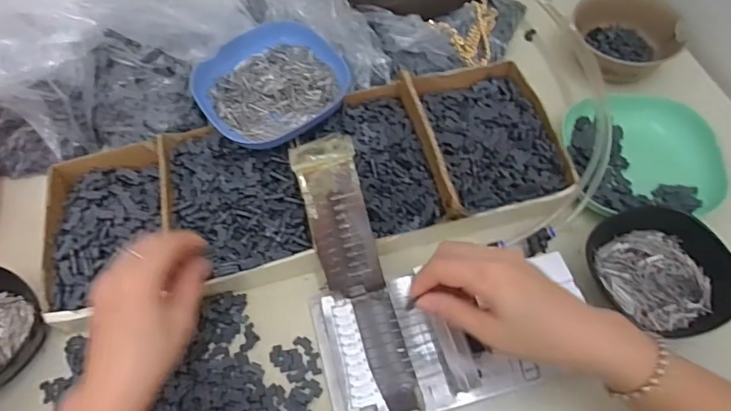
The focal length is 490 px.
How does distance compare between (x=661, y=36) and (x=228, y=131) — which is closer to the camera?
(x=228, y=131)

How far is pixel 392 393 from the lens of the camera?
387 millimetres

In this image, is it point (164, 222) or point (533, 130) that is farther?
point (533, 130)

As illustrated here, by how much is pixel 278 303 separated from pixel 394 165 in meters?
0.170

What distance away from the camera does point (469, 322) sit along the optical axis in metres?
0.329

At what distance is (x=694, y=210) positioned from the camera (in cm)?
45.0

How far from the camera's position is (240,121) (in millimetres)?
485

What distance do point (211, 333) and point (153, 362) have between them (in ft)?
0.376

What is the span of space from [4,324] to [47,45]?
249mm

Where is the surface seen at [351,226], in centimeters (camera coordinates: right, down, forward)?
(-1.2, 1.8, 42.2)

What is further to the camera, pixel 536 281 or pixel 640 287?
pixel 640 287

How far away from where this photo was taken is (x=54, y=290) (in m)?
0.422

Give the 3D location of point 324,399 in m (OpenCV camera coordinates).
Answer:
(-0.034, 0.159, 0.406)

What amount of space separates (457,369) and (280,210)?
8.14 inches

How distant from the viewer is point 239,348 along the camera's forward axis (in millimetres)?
430

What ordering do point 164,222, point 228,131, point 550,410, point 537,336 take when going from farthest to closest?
point 228,131
point 164,222
point 550,410
point 537,336

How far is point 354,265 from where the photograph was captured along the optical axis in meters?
0.421

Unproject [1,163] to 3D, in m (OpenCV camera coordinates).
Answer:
(-0.393, -0.046, 0.523)

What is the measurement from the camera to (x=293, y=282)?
1.502 feet

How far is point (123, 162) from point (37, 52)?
0.414 feet

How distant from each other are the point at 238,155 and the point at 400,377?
257mm

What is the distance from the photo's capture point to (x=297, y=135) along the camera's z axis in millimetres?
474

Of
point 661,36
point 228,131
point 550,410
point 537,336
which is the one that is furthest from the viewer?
point 661,36
